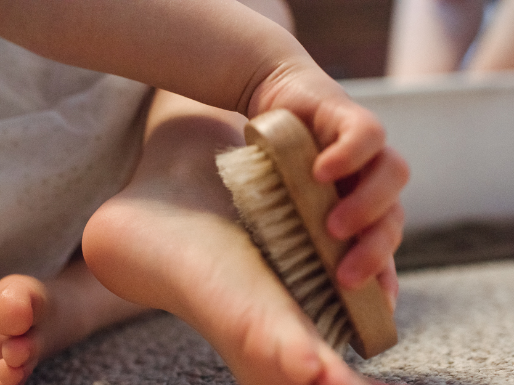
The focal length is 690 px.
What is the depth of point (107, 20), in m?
0.273
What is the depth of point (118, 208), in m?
0.263
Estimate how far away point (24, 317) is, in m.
0.282
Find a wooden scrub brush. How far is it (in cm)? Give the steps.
Pixel: (302, 231)
Edge pixels: (247, 125), (367, 357)
Size in pixels = sqrt((367 - 247)^2 + (357 - 125)^2) = 261 px
Real size ≈ 9.0 cm
Depth = focal length * real size / size in pixels = 690 * 9.0 / 261 = 23.8 cm
